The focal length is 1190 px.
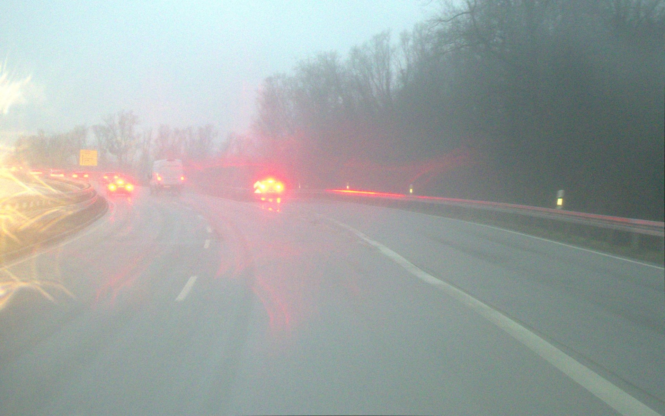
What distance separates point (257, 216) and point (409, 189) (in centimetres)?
1539

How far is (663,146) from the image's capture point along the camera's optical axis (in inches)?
1354

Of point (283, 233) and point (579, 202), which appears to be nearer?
point (579, 202)

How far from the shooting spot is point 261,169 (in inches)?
2911

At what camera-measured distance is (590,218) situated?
33.4 metres

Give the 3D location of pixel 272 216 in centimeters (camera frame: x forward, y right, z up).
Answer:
(7411, -359, -79)

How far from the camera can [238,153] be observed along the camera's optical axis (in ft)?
242

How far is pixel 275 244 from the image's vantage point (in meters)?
74.0

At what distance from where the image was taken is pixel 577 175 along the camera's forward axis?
111 ft

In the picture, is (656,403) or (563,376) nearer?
(656,403)

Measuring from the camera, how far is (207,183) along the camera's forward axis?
73744mm

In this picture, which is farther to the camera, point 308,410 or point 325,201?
point 325,201

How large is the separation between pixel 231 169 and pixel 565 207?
42271mm

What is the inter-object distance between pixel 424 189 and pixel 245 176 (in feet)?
53.9

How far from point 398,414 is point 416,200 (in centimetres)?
5362

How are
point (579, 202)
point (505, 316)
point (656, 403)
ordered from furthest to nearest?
point (579, 202)
point (505, 316)
point (656, 403)

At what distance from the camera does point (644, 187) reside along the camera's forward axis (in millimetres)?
37397

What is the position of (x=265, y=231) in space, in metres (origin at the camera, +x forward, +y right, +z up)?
(74.07, -4.05, -1.72)

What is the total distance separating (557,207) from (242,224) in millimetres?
41976

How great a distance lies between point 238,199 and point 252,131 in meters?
4.28

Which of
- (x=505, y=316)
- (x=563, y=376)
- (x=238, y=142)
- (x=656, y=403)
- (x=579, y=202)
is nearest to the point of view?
(x=656, y=403)

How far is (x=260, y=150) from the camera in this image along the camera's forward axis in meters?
73.9

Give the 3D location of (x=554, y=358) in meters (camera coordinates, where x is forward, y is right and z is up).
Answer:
(10.50, 1.98, -1.36)
